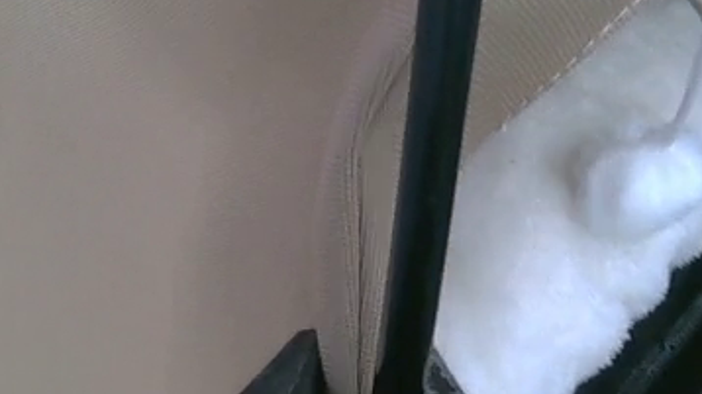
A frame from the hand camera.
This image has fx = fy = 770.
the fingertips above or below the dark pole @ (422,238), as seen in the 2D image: below
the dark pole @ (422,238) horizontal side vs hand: right
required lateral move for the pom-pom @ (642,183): right
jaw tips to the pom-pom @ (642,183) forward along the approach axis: 8.6 centimetres
